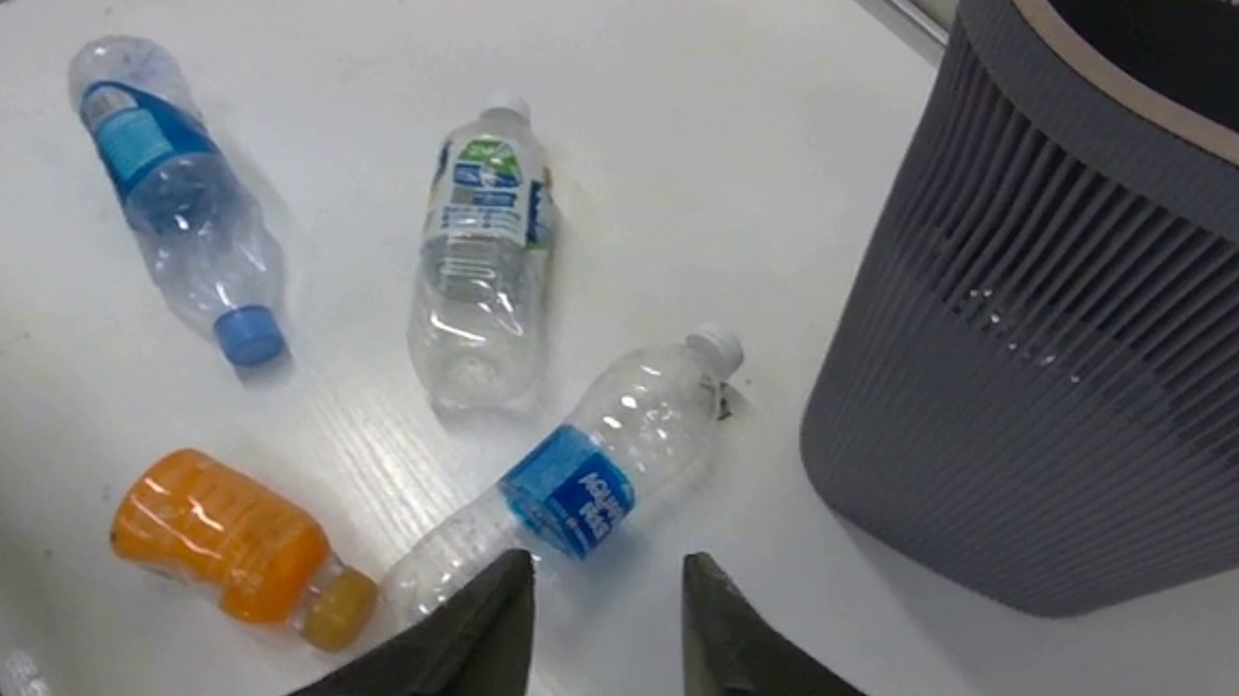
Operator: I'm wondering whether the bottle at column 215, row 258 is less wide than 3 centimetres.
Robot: nope
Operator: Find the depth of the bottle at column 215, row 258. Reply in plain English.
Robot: The bottle at column 215, row 258 has a depth from the camera of 48.5 centimetres.
